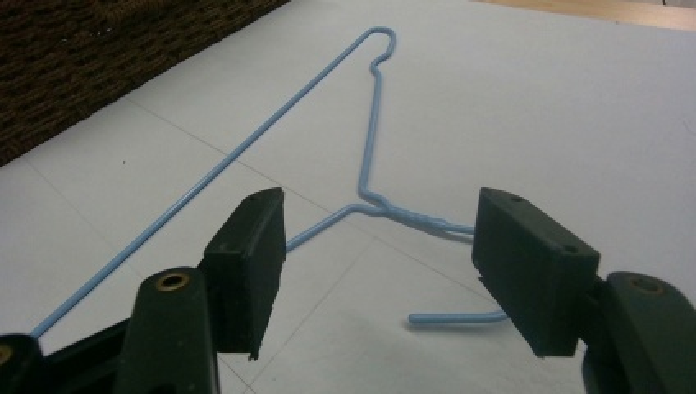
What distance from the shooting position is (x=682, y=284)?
0.155 meters

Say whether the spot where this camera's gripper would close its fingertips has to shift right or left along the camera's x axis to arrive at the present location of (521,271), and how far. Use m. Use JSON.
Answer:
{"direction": "right", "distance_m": 0.030}

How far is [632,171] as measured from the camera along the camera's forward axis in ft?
0.654

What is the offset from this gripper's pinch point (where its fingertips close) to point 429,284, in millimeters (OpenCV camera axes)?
(30, 36, 58)

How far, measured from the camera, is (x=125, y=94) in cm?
32.8

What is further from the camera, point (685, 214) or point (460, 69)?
point (460, 69)

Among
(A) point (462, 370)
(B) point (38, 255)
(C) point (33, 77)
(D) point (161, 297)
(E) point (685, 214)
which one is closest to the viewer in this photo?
(D) point (161, 297)

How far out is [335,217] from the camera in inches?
8.02

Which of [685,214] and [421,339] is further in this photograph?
[685,214]

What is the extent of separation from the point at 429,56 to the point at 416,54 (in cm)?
1.2

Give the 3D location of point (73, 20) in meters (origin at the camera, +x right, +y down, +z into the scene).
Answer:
(-0.213, -0.137, 0.275)

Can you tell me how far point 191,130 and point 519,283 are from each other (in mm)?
265

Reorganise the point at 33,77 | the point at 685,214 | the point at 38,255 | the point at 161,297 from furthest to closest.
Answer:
1. the point at 33,77
2. the point at 38,255
3. the point at 685,214
4. the point at 161,297

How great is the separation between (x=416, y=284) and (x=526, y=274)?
0.319ft

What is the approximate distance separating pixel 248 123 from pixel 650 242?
0.847ft

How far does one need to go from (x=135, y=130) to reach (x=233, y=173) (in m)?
0.114

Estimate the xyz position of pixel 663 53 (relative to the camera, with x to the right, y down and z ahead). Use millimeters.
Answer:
(239, -108, 268)

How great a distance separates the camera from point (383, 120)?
10.13 inches

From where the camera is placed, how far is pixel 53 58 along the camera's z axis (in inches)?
10.94

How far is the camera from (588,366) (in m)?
0.064

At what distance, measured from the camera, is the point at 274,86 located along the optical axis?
30.7cm

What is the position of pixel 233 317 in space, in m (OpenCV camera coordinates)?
(-0.022, 0.024, 0.070)

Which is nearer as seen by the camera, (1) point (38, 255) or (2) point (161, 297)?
(2) point (161, 297)

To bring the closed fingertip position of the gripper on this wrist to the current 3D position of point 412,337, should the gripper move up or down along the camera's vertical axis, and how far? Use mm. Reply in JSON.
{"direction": "down", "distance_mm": 55}

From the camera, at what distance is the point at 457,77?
0.281 metres

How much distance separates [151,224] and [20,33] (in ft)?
0.596

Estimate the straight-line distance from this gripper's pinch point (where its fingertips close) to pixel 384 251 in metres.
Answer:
0.077
